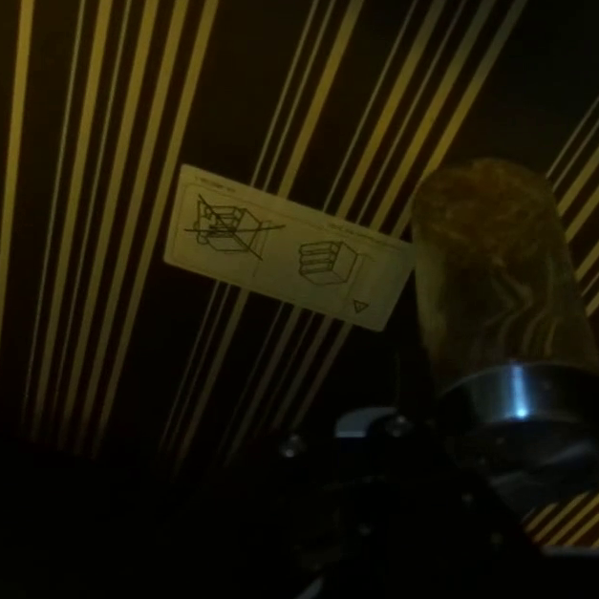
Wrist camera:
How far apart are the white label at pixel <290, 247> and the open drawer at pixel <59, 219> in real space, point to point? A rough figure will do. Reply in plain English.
About 10 cm, straight-line.
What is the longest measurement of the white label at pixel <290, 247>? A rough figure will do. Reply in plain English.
Maybe 10 cm.
